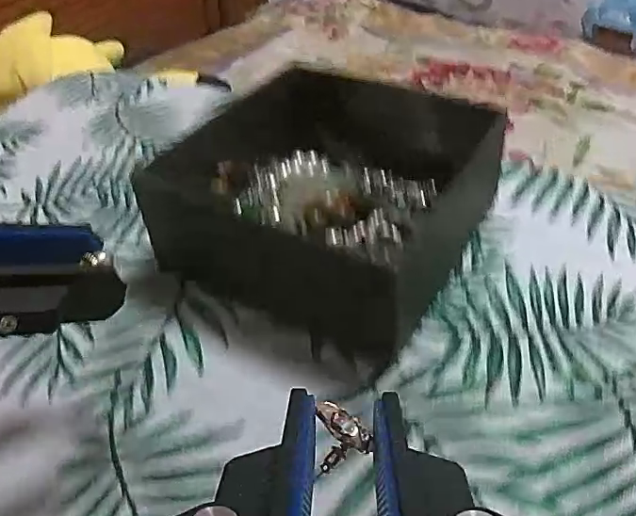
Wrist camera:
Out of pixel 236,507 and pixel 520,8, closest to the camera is pixel 236,507.
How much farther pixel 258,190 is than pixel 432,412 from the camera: 7.1 cm.
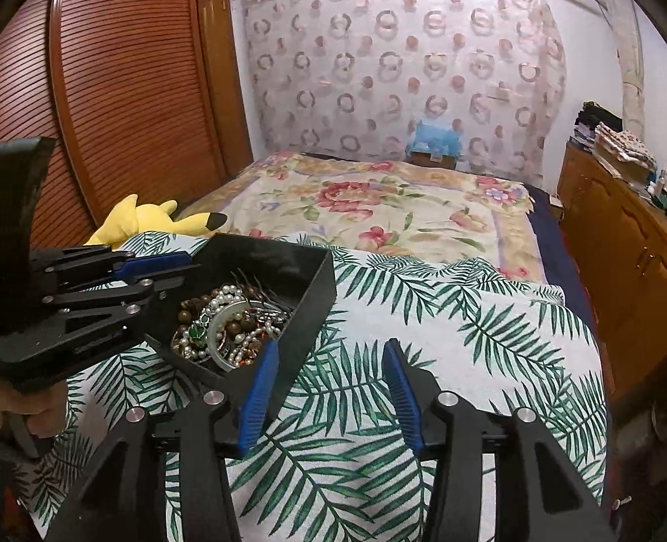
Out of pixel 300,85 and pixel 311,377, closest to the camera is pixel 311,377.
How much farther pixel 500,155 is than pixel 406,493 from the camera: 138.1 cm.
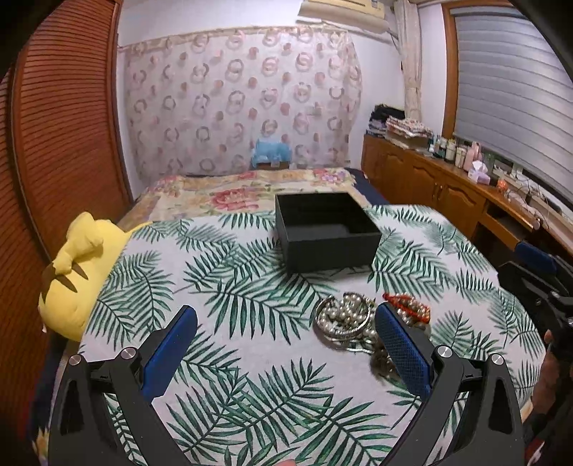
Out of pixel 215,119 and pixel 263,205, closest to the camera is pixel 263,205.
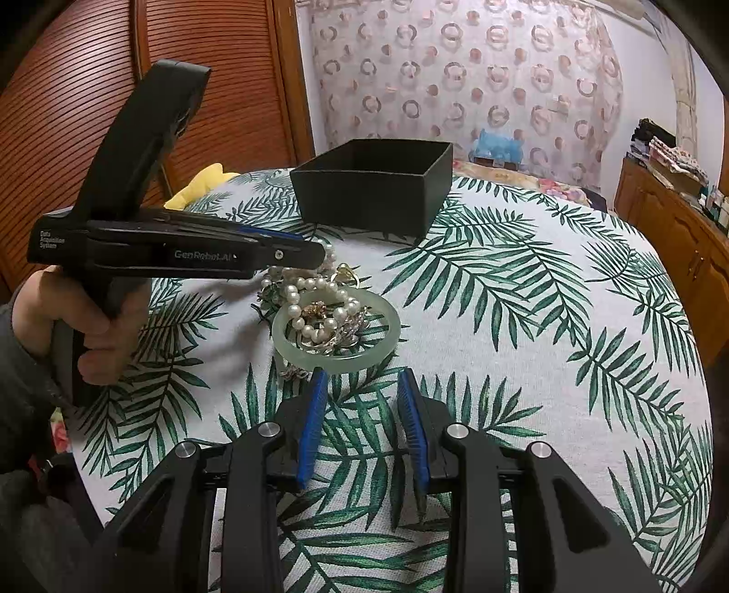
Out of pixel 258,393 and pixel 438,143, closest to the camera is pixel 258,393.
